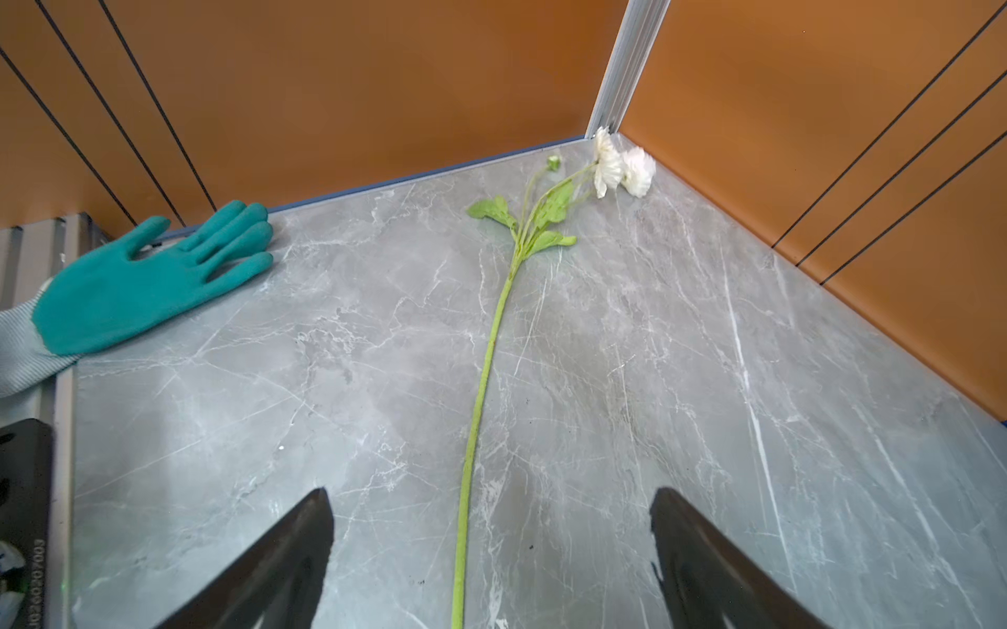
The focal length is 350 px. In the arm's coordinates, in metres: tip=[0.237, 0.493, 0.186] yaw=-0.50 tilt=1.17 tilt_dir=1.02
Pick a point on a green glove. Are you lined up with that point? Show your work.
Green glove: pixel (110, 295)
Where the gripper would land if lowered vertically: (459, 575)
Error right in the picture ≈ -0.301 m
Error up in the picture ≈ 0.166 m
Picture right, in the arm's axes = (cos(yaw), sin(yaw)) = (cos(-0.50), sin(-0.50)) = (0.878, -0.479)
Picture up, in the arm's axes = (-sin(yaw), cos(yaw)) = (0.479, 0.878)
Move = error right × picture right + error up × picture up = -0.301 × (0.878, -0.479) + 0.166 × (0.479, 0.878) = (-0.185, 0.290) m
Goal = tip + move = (0.237, 0.493) + (-0.185, 0.290) = (0.052, 0.783) m
Distance to move = √((-0.185)² + 0.290²) = 0.344 m
Lined up (within 0.02 m)? 0.344 ≥ 0.02, so no
